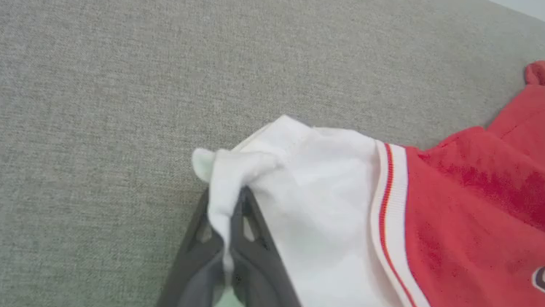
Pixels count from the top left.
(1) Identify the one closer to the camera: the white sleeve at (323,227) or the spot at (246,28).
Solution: The white sleeve at (323,227)
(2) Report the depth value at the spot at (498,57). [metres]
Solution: 0.319 metres
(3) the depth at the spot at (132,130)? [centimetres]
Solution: 14.8 centimetres
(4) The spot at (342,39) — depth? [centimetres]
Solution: 24.1 centimetres
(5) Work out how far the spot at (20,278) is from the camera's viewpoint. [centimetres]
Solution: 10.5 centimetres
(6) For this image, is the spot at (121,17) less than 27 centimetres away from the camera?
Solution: Yes
